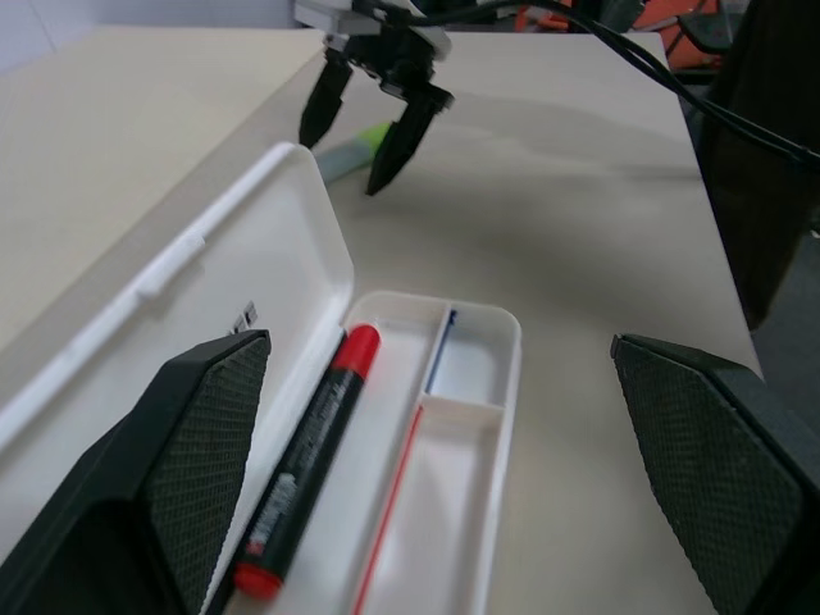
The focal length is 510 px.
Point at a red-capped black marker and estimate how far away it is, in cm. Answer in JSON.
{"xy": [279, 518], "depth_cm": 18.4}
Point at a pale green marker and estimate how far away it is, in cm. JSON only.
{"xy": [354, 154], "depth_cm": 41.0}
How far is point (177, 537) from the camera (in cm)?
6.3
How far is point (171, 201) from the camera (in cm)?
38.5
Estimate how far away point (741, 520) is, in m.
0.064
